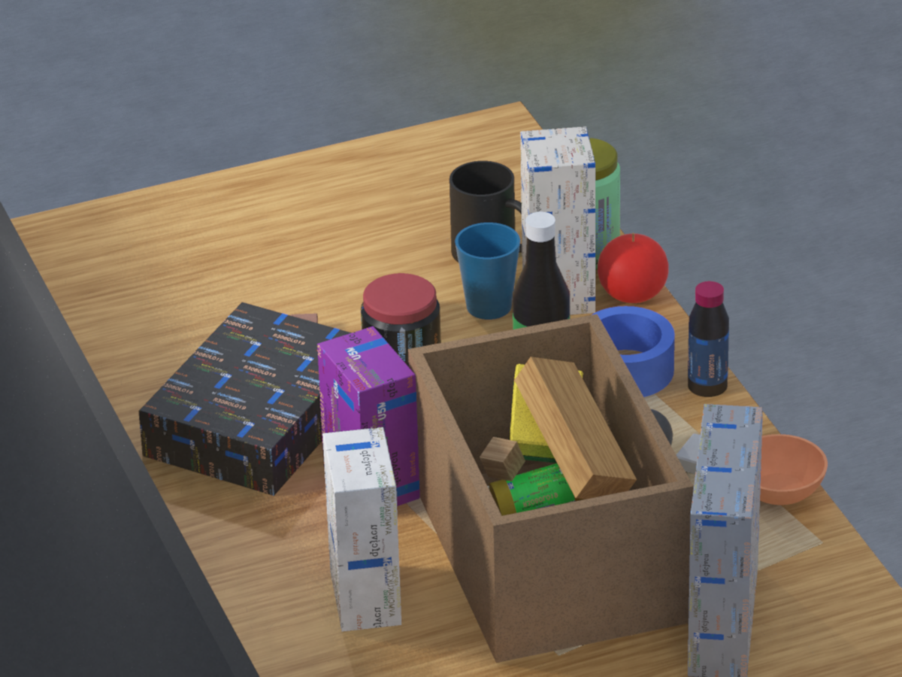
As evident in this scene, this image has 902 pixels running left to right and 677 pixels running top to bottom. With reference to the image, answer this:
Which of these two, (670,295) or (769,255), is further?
(769,255)

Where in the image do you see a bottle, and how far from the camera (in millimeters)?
(708, 341), 4002 millimeters

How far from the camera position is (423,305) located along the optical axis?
13.220ft

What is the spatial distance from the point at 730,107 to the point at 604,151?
161.9 centimetres

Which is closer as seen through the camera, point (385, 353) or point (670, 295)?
point (385, 353)

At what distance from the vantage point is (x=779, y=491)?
384.9 centimetres

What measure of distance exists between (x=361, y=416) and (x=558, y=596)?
0.967ft

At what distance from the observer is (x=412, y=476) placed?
3891 mm

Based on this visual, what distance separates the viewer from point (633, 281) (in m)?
4.144

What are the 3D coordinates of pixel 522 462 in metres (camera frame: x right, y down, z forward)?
(0.070, 0.122, 3.749)

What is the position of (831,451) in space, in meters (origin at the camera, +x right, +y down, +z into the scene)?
(0.508, 0.151, 5.082)

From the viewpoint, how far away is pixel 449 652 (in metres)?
3.715

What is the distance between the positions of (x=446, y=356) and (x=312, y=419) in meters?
0.195

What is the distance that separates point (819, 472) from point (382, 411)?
0.456 metres

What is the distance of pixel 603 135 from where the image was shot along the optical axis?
18.802 ft

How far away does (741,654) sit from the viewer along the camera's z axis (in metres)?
3.653

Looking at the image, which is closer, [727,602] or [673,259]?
[727,602]

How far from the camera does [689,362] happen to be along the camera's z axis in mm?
4036
